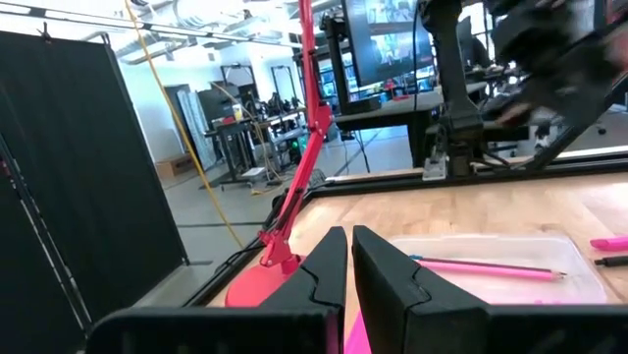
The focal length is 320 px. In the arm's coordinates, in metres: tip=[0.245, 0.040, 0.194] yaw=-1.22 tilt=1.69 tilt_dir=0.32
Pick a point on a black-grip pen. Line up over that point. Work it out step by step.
Black-grip pen: pixel (602, 262)
Where the gripper would land: below the picture
Gap right in the picture ≈ 0.291 m
Gap up in the picture ≈ 0.233 m
Picture right, in the arm's axes = (cos(yaw), sin(yaw)) = (cos(-1.22), sin(-1.22)) = (0.344, -0.939)
Picture up, in the arm's axes = (-sin(yaw), cos(yaw)) = (0.939, 0.344)
Move = gap right × picture right + gap up × picture up = 0.291 × (0.344, -0.939) + 0.233 × (0.939, 0.344) = (0.319, -0.193) m
Target = tip + move = (0.245, 0.040) + (0.319, -0.193) = (0.564, -0.153) m
Length of the move = √(0.319² + (-0.193)²) = 0.373 m
Lined up already (within 0.02 m)? 0.373 ≥ 0.02, so no
